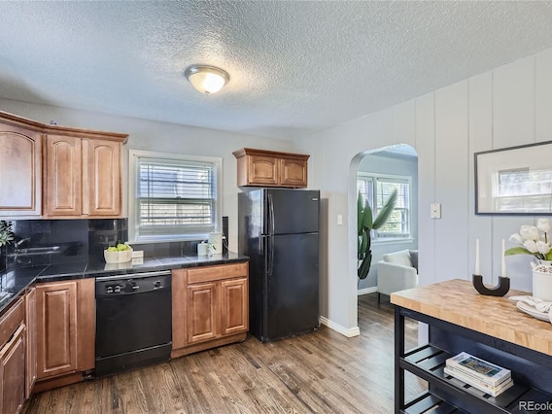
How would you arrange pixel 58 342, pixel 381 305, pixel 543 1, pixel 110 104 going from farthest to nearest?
pixel 381 305 > pixel 110 104 > pixel 58 342 > pixel 543 1

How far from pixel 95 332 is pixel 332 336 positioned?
2.43m

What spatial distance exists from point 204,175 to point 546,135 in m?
3.15

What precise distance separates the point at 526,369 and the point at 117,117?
3893mm

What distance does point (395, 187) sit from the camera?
5.56 meters

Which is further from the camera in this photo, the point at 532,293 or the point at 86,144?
the point at 86,144

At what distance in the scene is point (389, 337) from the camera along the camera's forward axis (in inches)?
134

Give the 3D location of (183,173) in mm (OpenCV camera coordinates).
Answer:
(-1117, -403, 3538)

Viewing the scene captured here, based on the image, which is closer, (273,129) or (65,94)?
(65,94)

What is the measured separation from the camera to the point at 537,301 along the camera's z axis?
4.96 feet

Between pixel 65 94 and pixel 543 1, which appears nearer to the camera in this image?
pixel 543 1

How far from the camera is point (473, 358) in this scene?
1.71 metres

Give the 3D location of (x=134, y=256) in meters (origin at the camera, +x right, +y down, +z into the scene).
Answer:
(-1.49, 0.52, 3.10)

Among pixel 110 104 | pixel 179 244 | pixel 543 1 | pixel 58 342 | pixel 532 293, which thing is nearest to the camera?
pixel 543 1

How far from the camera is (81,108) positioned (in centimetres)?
293

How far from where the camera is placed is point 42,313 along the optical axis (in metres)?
2.30

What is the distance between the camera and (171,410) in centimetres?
216

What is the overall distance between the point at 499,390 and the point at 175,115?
3.34m

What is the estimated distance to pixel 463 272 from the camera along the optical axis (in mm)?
2353

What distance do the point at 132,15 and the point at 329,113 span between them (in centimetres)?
207

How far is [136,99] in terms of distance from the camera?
270 cm

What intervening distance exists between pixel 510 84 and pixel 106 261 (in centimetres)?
370

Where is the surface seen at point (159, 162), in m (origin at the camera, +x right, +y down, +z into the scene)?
(-1.34, -0.51, 3.39)
